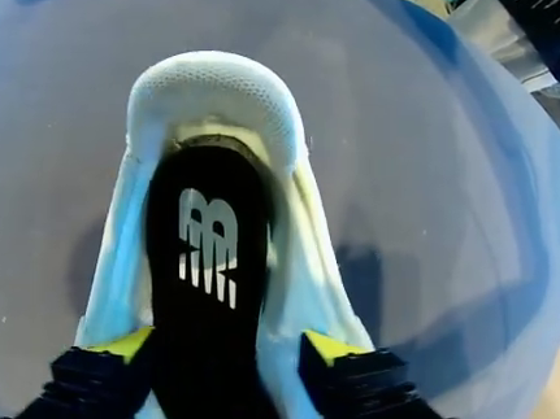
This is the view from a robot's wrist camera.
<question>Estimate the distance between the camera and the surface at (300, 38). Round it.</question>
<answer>0.20 m.</answer>
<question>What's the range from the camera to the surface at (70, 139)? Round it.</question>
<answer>0.15 m.</answer>
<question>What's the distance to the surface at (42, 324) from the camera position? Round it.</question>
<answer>0.13 m.</answer>
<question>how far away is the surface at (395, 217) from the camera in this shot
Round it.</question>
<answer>0.20 m.</answer>
